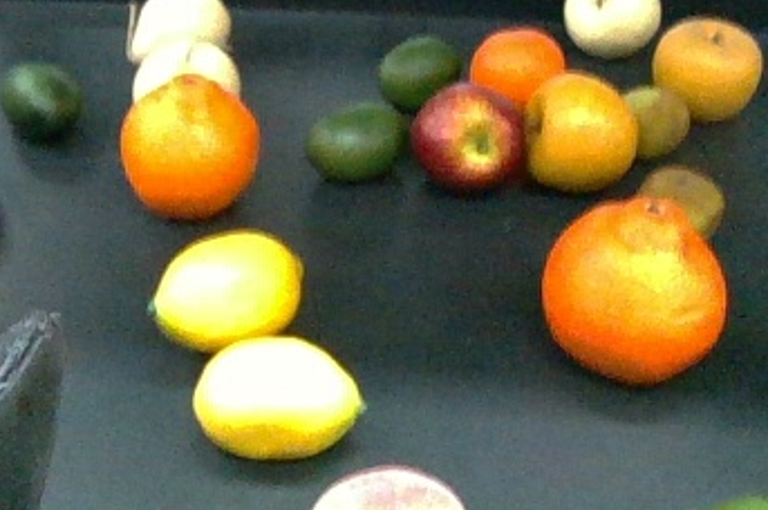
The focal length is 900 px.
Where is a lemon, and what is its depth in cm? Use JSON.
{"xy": [276, 397], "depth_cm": 44.7}
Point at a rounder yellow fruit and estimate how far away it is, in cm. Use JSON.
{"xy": [225, 289], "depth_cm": 51.3}
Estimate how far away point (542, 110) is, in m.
0.67
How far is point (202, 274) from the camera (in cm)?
51.8
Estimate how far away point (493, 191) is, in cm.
68.9
